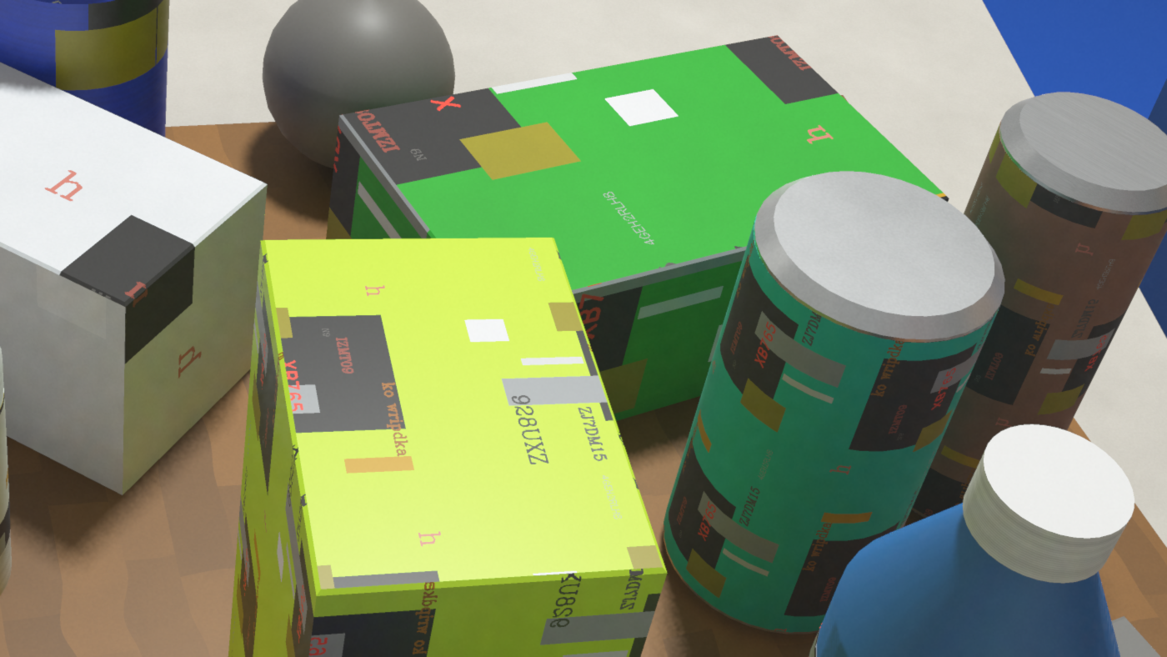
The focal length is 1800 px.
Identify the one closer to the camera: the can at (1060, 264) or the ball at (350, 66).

The can is nearer.

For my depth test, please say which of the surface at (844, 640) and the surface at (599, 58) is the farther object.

The surface at (599, 58) lies farther out.

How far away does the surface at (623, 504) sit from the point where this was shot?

That's 33.5 cm.

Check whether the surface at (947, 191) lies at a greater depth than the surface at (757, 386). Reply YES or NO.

YES

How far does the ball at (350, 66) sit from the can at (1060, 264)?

It's about 24.3 cm.

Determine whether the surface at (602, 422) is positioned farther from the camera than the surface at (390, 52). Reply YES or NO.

NO

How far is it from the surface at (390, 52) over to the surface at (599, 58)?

Best guess: 15.0 cm.

